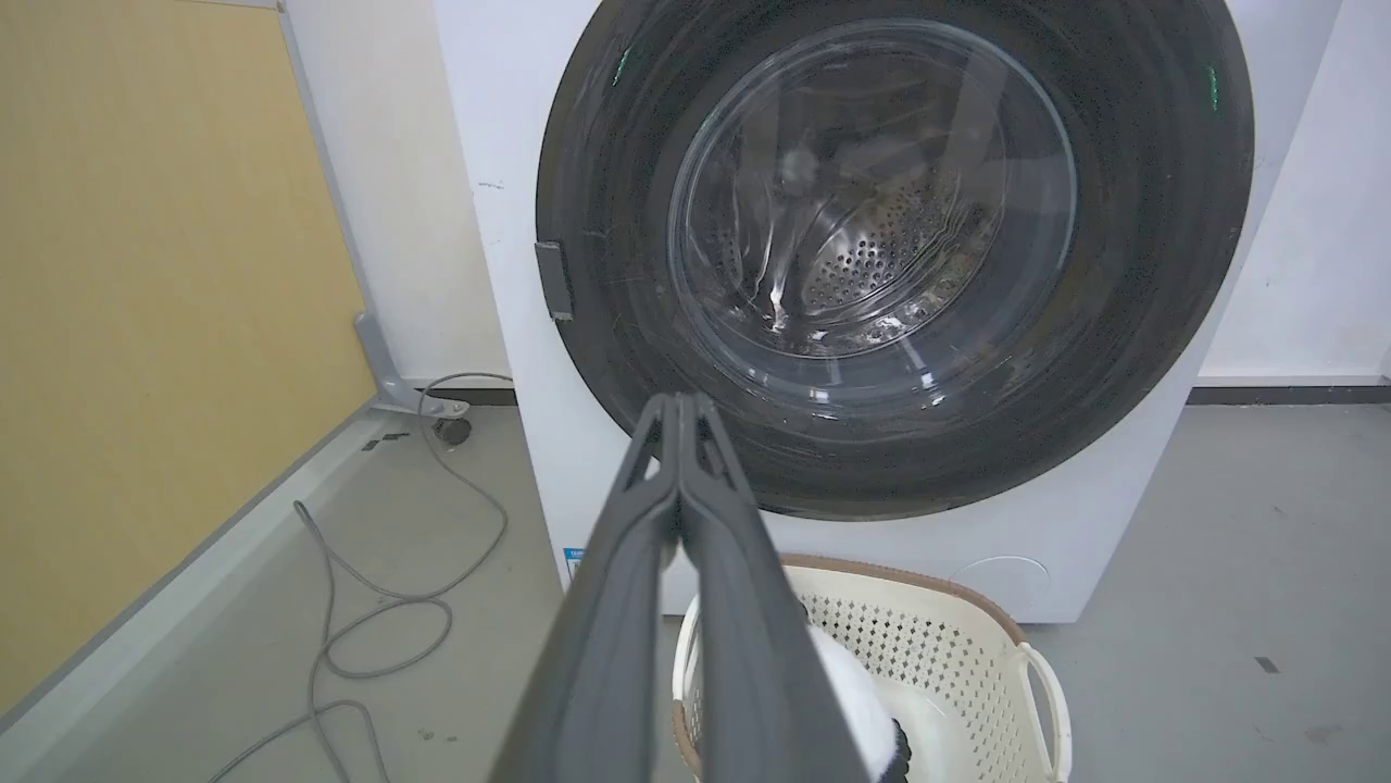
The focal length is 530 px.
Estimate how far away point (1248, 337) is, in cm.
94.0
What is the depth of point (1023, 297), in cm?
44.3
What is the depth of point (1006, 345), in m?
0.45
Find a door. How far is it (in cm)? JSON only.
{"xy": [1153, 219], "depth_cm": 35.4}
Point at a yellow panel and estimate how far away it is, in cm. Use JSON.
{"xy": [141, 326], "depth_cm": 64.3}
